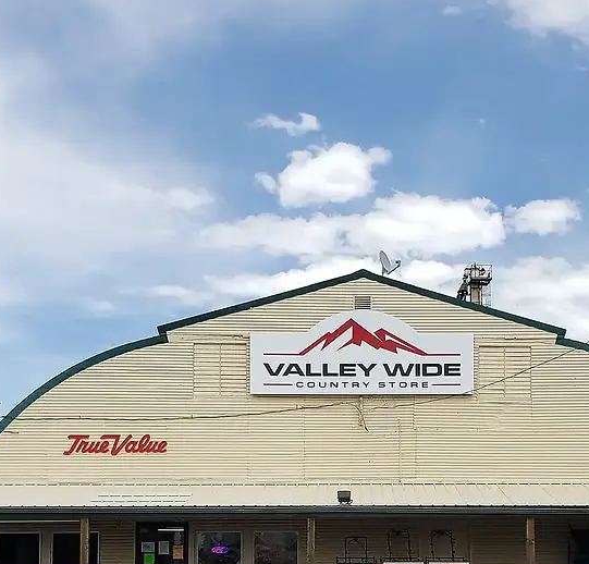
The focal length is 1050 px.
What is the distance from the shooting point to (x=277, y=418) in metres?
23.6

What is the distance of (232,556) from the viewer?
75.3 feet

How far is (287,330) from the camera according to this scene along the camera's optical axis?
24.0 meters

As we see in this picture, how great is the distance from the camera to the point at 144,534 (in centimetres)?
2310

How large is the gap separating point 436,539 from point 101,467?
757cm

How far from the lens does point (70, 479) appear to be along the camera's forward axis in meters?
23.4

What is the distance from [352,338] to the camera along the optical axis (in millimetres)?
23868

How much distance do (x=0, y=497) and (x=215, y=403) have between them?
4937 mm

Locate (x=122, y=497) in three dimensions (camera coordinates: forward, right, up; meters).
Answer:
(21.92, -3.58, -4.48)

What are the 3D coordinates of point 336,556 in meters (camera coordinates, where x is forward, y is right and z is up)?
(22.76, 0.93, -6.03)

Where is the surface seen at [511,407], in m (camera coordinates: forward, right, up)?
(23.42, 4.90, -2.85)

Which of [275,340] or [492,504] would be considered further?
[275,340]

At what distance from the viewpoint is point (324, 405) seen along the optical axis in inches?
929

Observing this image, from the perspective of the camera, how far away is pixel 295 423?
23.5 m

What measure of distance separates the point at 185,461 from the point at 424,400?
5.50 metres

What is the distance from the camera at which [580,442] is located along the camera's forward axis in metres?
23.2

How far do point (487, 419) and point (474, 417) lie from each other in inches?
11.7

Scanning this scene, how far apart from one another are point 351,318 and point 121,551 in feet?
23.8

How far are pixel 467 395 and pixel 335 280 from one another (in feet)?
13.2
